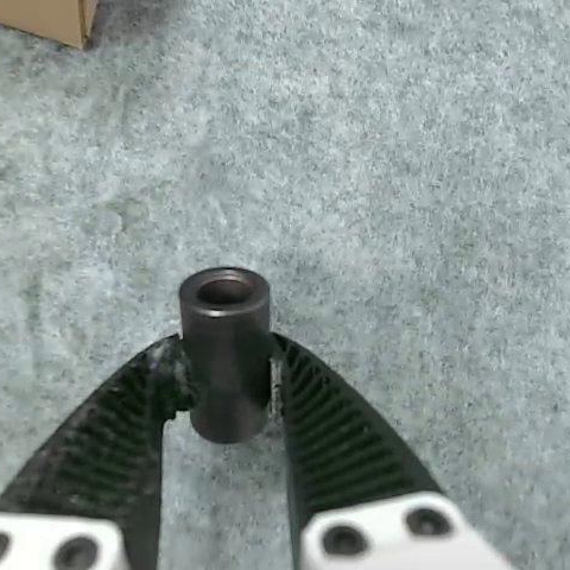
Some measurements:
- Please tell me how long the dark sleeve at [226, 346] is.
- 42 millimetres
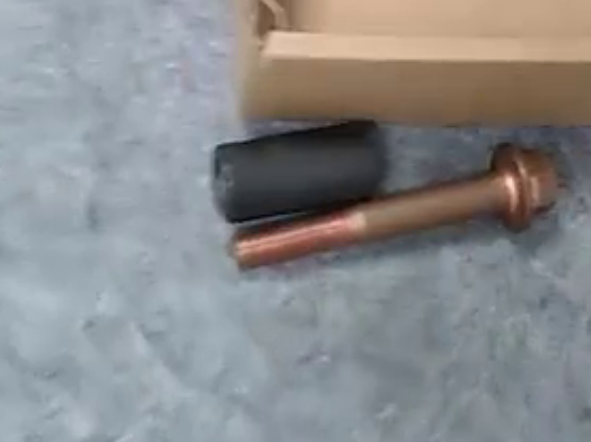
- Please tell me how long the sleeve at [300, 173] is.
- 41 millimetres
